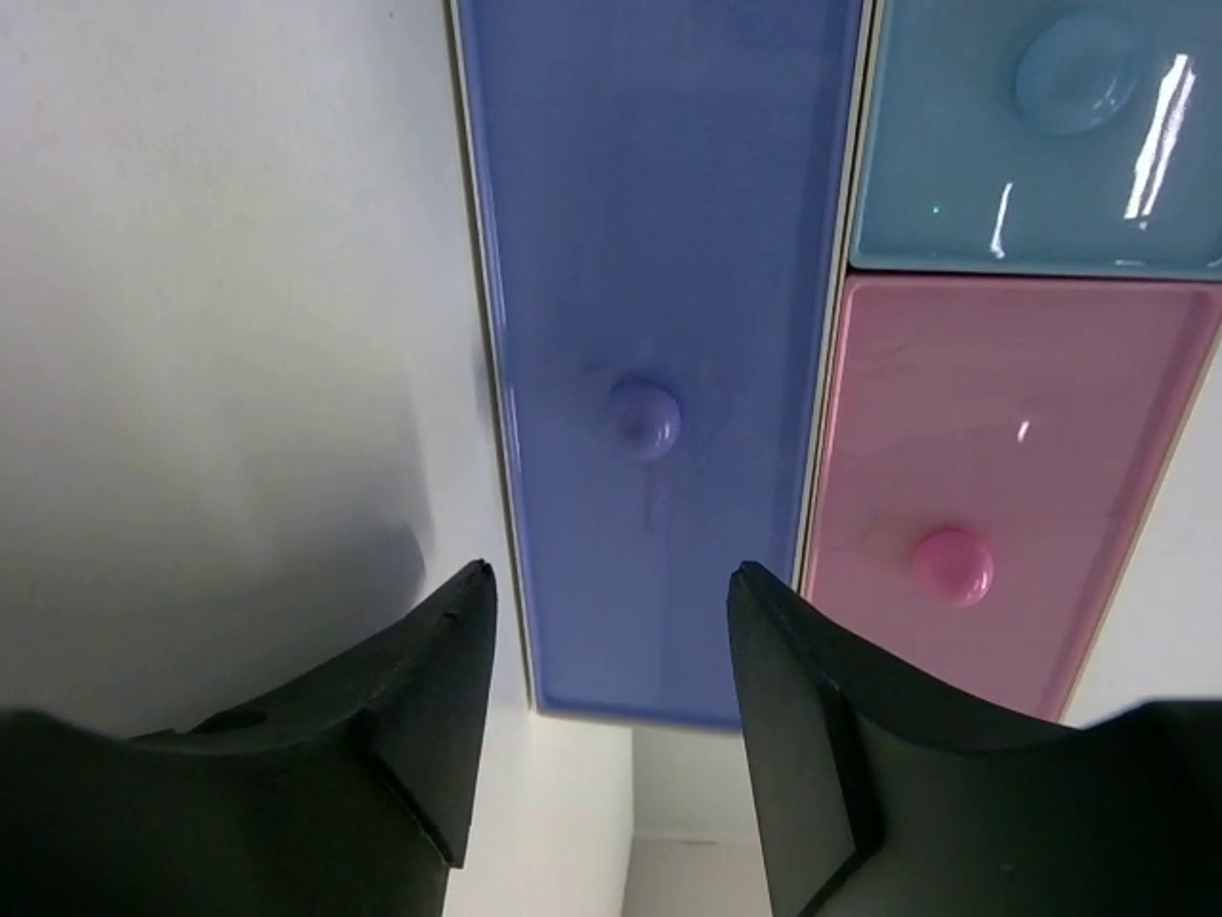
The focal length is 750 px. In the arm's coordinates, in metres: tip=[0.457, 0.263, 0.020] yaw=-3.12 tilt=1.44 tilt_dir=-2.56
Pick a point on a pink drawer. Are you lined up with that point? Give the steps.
Pink drawer: pixel (993, 480)
Spot straight below the gripper: (433, 566)
Gap right in the picture ~ 0.049 m
Gap up in the picture ~ 0.008 m
Picture right, in the arm's axes = (cos(yaw), sin(yaw)) = (cos(-3.12), sin(-3.12)) = (-1.000, -0.022)
Picture up, in the arm's axes = (-sin(yaw), cos(yaw)) = (0.022, -1.000)
Move = gap right * picture right + gap up * picture up = 0.049 * (-1.000, -0.022) + 0.008 * (0.022, -1.000) = (-0.049, -0.009) m
Goal = tip + move = (0.457, 0.263) + (-0.049, -0.009) = (0.408, 0.254) m
Distance to move = sqrt((-0.049)**2 + (-0.009)**2) = 0.050 m
Lined up (within 0.02 m)? 0.050 >= 0.02, so no
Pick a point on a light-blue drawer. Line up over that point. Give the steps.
Light-blue drawer: pixel (1032, 172)
Spot straight below the gripper: (433, 566)
Gap right in the picture ~ 0.033 m
Gap up in the picture ~ 0.077 m
Picture right, in the arm's axes = (cos(yaw), sin(yaw)) = (cos(-3.12), sin(-3.12)) = (-1.000, -0.022)
Picture up, in the arm's axes = (-sin(yaw), cos(yaw)) = (0.022, -1.000)
Move = gap right * picture right + gap up * picture up = 0.033 * (-1.000, -0.022) + 0.077 * (0.022, -1.000) = (-0.031, -0.078) m
Goal = tip + move = (0.457, 0.263) + (-0.031, -0.078) = (0.426, 0.185) m
Distance to move = sqrt((-0.031)**2 + (-0.078)**2) = 0.084 m
Lined up before the move (within 0.02 m)? 0.084 >= 0.02, so no
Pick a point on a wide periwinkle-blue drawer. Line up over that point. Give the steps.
Wide periwinkle-blue drawer: pixel (659, 230)
Spot straight below the gripper: (433, 566)
Gap right in the picture ~ 0.038 m
Gap up in the picture ~ 0.066 m
Picture right, in the arm's axes = (cos(yaw), sin(yaw)) = (cos(-3.12), sin(-3.12)) = (-1.000, -0.022)
Picture up, in the arm's axes = (-sin(yaw), cos(yaw)) = (0.022, -1.000)
Move = gap right * picture right + gap up * picture up = 0.038 * (-1.000, -0.022) + 0.066 * (0.022, -1.000) = (-0.037, -0.067) m
Goal = tip + move = (0.457, 0.263) + (-0.037, -0.067) = (0.420, 0.196) m
Distance to move = sqrt((-0.037)**2 + (-0.067)**2) = 0.077 m
Lined up before the move (within 0.02 m)? 0.077 >= 0.02, so no
